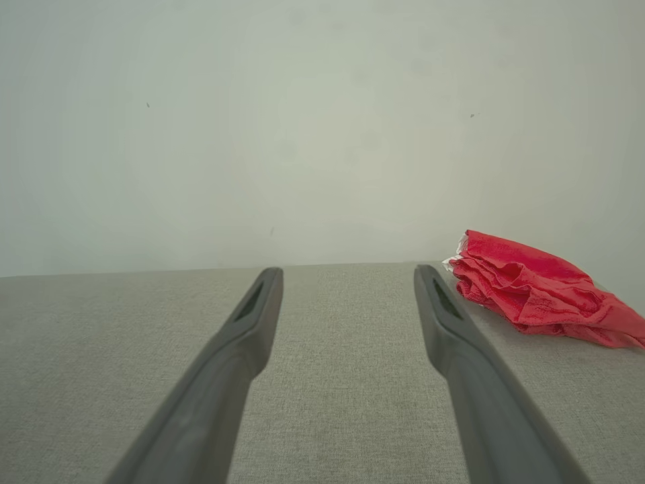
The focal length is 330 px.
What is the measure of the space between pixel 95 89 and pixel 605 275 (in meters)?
1.049

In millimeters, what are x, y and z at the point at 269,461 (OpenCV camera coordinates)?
(-36, 146, 209)

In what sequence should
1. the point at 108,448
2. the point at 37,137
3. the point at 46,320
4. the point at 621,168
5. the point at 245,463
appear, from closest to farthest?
the point at 245,463, the point at 108,448, the point at 46,320, the point at 621,168, the point at 37,137

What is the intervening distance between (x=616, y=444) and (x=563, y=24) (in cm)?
60.4

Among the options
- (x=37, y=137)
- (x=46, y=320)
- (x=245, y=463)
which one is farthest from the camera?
(x=37, y=137)

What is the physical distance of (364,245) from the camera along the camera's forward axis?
655 mm

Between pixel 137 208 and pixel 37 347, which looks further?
pixel 137 208

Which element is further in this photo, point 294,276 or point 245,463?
point 294,276

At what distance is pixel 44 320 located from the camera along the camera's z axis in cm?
39.7

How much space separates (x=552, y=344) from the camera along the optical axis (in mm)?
275

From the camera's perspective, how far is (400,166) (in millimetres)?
596

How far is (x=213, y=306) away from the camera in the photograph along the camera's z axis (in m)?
0.392

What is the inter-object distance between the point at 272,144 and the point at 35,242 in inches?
22.22

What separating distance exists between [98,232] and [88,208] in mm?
49

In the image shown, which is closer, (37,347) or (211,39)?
(37,347)

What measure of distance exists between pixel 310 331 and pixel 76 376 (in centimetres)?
21.2

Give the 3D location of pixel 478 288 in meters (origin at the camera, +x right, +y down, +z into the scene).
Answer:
(0.159, 0.047, 0.315)

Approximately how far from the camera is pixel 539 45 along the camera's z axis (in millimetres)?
503

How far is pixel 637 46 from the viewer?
47.6 centimetres

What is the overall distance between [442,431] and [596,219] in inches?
23.93

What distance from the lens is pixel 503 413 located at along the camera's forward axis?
5.7 cm

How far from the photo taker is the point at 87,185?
682 millimetres

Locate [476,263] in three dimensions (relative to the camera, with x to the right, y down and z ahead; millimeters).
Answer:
(174, 23, 348)
